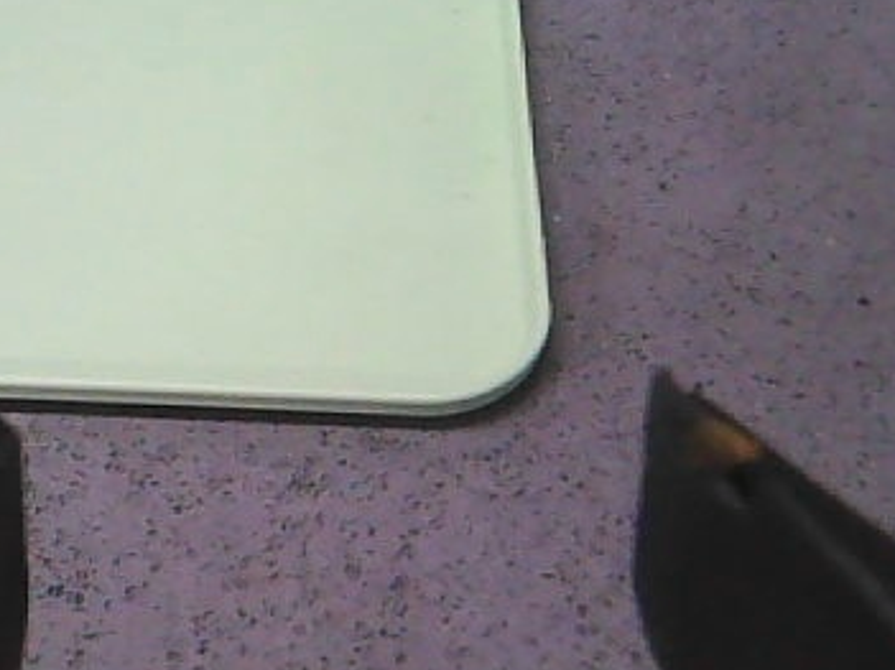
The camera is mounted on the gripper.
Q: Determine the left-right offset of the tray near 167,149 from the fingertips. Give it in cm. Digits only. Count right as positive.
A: -4.8
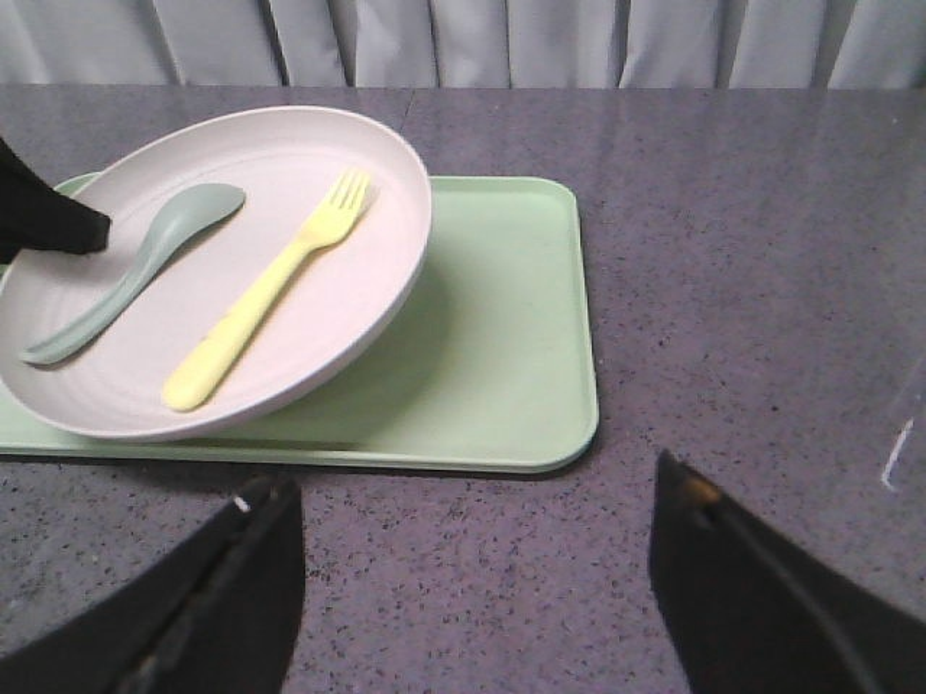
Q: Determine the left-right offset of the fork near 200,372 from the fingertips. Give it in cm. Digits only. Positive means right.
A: -12.9
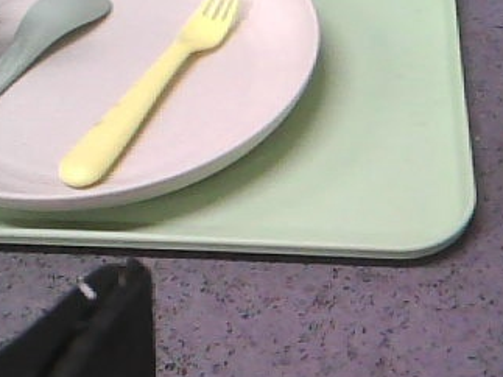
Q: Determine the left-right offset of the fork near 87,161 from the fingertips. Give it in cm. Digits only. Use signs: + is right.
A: -11.5
